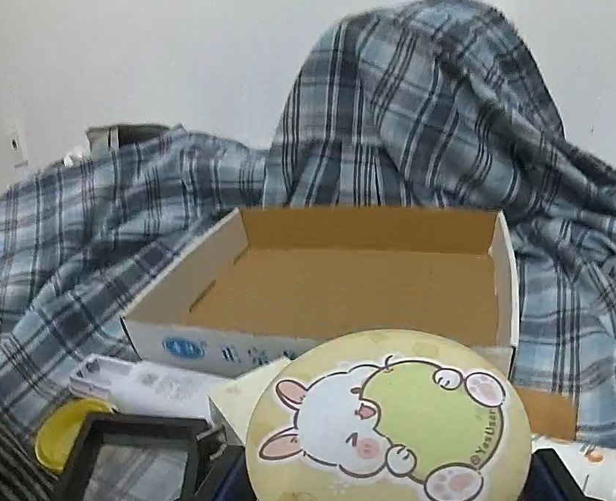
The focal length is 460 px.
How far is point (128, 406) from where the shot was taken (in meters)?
0.244

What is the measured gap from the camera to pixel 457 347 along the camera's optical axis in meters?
0.111

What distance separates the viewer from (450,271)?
13.55 inches

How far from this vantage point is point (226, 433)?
0.663 feet

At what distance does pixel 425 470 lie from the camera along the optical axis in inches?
3.28

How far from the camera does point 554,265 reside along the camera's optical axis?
32.5 centimetres

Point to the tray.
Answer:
(504, 283)

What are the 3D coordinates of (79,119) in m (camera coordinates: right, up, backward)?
(-0.449, 0.268, -0.781)

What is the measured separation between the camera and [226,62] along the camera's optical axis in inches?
23.70

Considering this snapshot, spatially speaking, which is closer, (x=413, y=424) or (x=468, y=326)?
(x=413, y=424)

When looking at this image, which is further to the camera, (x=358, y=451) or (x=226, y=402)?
(x=226, y=402)

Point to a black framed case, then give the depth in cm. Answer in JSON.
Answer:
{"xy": [129, 475], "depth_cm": 20.7}

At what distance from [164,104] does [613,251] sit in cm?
64.6

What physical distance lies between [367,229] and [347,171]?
2.63 inches

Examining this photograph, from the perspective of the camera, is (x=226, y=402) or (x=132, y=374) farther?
(x=132, y=374)

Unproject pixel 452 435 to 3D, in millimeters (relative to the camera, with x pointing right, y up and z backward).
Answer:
(31, -40, -89)

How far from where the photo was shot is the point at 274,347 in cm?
23.9

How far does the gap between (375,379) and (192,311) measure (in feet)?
0.860

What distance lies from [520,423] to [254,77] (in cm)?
58.9

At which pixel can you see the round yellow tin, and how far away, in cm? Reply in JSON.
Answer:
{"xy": [387, 461], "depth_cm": 8.6}
